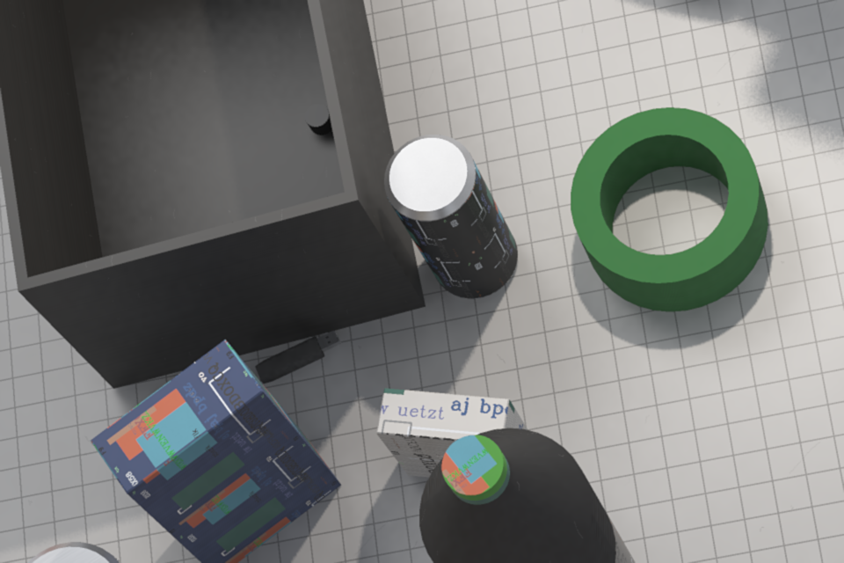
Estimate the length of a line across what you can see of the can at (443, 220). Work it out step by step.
Actual size ≈ 5.2 cm
Opposite edges: (412, 238), (492, 195)
Size in pixels = sqrt((492 - 412)^2 + (238 - 195)^2) = 91 px
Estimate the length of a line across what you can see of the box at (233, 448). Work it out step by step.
Actual size ≈ 9.4 cm
Opposite edges: (148, 513), (284, 411)
Size in pixels = sqrt((284 - 148)^2 + (513 - 411)^2) = 170 px
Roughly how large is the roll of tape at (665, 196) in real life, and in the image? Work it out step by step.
Actual size ≈ 12.0 cm
Opposite edges: (631, 115), (709, 302)
Size in pixels = sqrt((709 - 631)^2 + (302 - 115)^2) = 203 px
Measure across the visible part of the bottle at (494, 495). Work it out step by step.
Actual size ≈ 8.7 cm
Opposite edges: (422, 495), (595, 495)
Size in pixels = 595 - 422 = 173 px
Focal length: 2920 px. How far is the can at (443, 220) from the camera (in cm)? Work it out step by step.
Distance from the camera = focal length * actual size / size in pixels = 2920 * 5.2 / 91 = 166.9 cm
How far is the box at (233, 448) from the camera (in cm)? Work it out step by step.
Distance from the camera = focal length * actual size / size in pixels = 2920 * 9.4 / 170 = 161.5 cm
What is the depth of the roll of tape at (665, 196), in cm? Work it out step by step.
Distance from the camera = focal length * actual size / size in pixels = 2920 * 12.0 / 203 = 172.6 cm
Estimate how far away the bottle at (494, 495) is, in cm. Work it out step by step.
Distance from the camera = focal length * actual size / size in pixels = 2920 * 8.7 / 173 = 146.8 cm
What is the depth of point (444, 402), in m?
1.654
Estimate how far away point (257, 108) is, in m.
1.838
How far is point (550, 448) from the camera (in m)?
1.457
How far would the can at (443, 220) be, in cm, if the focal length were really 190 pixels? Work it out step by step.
Distance from the camera = focal length * actual size / size in pixels = 190 * 5.2 / 91 = 10.9 cm
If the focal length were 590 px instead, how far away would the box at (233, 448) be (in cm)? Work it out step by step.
Distance from the camera = focal length * actual size / size in pixels = 590 * 9.4 / 170 = 32.6 cm
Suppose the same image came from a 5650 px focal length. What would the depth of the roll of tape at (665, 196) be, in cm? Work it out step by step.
Distance from the camera = focal length * actual size / size in pixels = 5650 * 12.0 / 203 = 334.0 cm
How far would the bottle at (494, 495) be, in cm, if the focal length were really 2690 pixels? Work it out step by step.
Distance from the camera = focal length * actual size / size in pixels = 2690 * 8.7 / 173 = 135.3 cm
